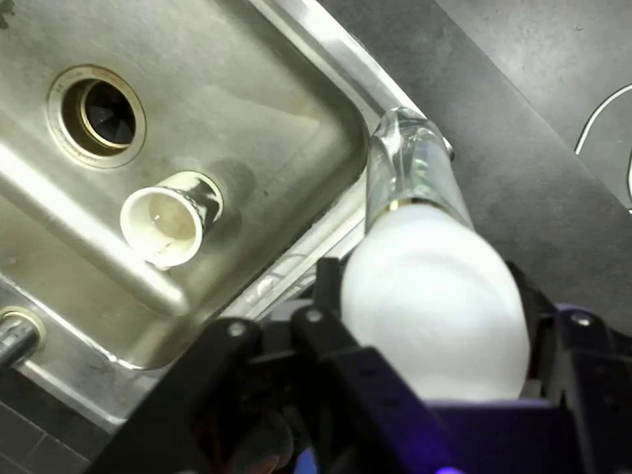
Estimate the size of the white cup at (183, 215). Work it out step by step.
Real size ≈ 10.9 cm
Edge pixels: (127, 241), (222, 199)
Apparent size = sqrt((222 - 127)^2 + (241 - 199)^2) = 104 px
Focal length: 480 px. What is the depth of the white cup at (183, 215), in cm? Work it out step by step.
Distance = focal length * real size / apparent size = 480 * 10.9 / 104 = 50.3 cm
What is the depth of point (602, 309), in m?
0.42
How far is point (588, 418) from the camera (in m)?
0.08
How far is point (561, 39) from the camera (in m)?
1.12
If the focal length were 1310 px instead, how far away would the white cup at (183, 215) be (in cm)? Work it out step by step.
Distance = focal length * real size / apparent size = 1310 * 10.9 / 104 = 137.3 cm
